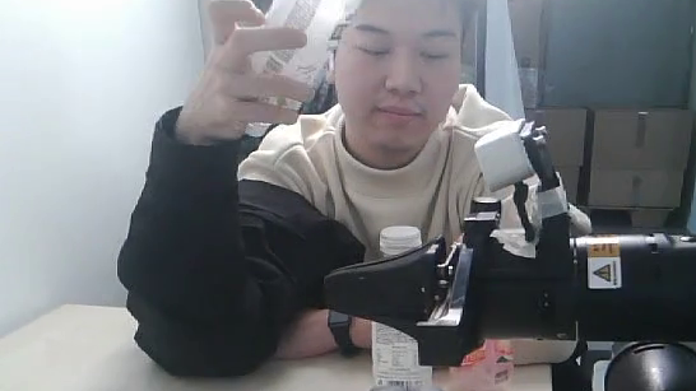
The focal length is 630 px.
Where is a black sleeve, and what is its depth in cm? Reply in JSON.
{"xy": [224, 256], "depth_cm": 57.7}
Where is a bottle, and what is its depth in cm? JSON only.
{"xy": [395, 352], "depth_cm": 59.8}
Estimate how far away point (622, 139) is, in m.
2.949
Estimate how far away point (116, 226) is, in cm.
104.3
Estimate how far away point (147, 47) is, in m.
1.079
